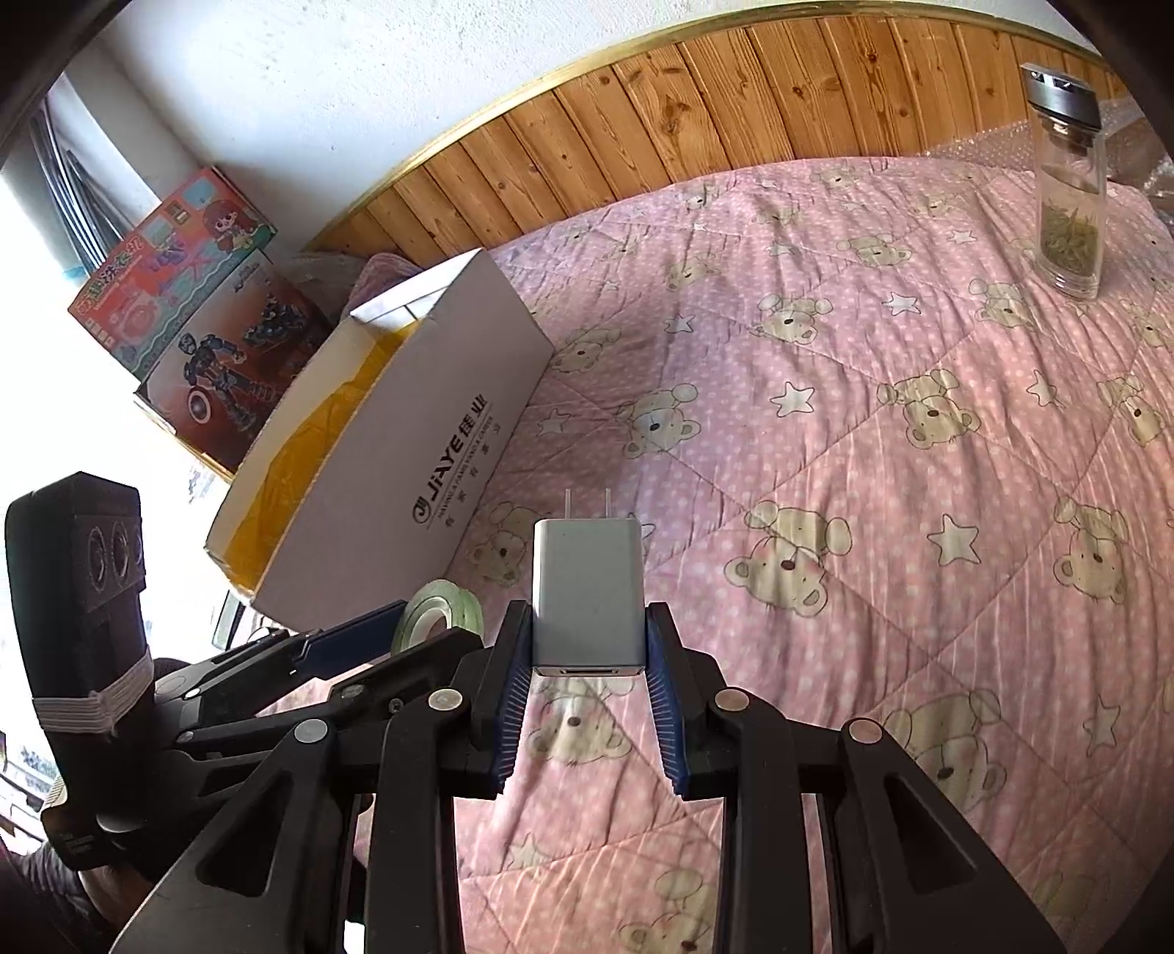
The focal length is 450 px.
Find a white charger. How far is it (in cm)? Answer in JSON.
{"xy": [588, 564], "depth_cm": 11.9}
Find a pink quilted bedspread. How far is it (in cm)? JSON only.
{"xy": [894, 468], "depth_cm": 19.3}
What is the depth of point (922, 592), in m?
0.157
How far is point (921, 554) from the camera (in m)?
0.166
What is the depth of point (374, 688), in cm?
11.3
